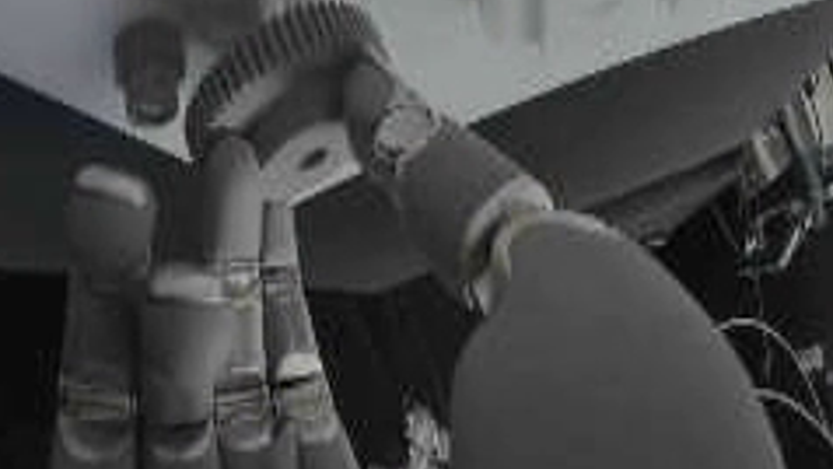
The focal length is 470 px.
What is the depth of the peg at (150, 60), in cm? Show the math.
Physical size ≈ 2.7 cm
Edge pixels: (150, 19), (150, 124)
Apparent size = 124 - 19 = 105 px
Depth = focal length · physical size / apparent size = 470 · 2.7 / 105 = 12.1 cm
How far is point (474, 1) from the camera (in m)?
0.17
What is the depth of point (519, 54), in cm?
20.7
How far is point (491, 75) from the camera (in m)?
0.22
